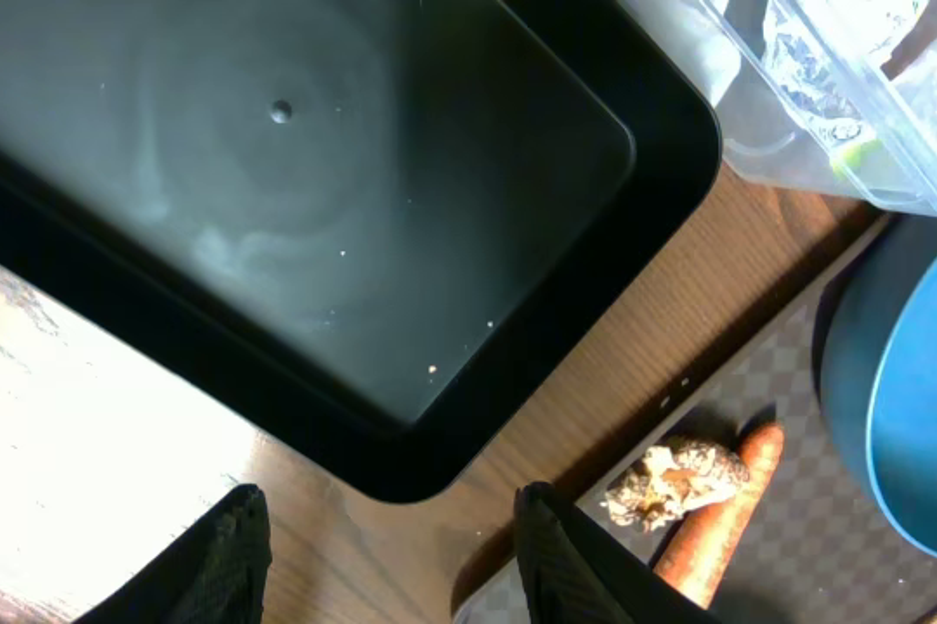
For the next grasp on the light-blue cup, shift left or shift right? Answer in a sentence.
From the hand's current position, the light-blue cup is to the right.

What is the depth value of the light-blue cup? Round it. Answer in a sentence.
In this image, the depth of the light-blue cup is roughly 23 centimeters.

